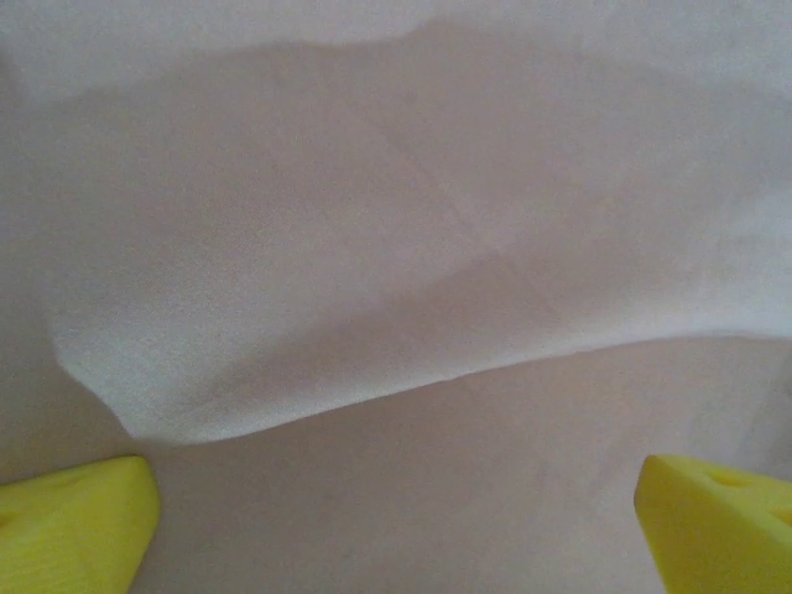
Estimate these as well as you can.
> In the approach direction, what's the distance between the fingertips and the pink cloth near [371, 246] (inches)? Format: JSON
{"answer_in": 1.5}
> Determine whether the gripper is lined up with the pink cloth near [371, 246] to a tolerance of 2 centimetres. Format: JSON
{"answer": false}
